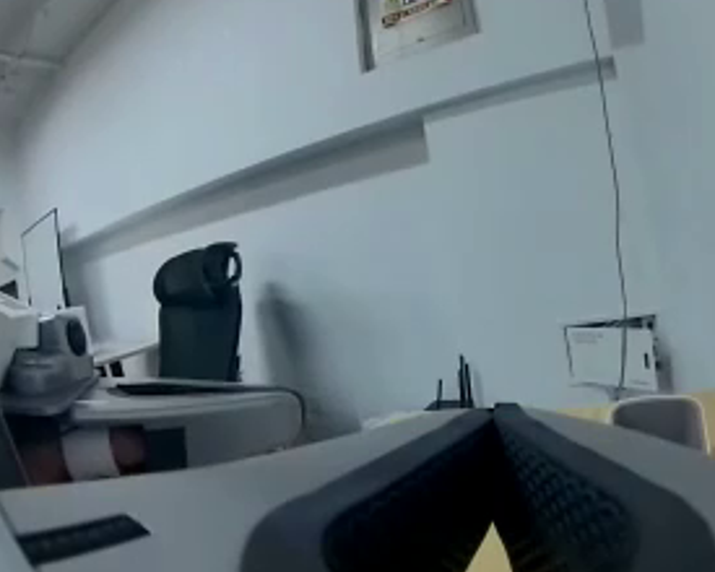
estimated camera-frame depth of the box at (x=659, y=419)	31.4 centimeters.
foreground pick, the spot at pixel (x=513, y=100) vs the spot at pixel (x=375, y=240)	The spot at pixel (x=513, y=100).
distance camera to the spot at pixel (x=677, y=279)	83.5 centimeters.
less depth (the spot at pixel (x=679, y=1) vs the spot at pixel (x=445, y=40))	The spot at pixel (x=679, y=1).
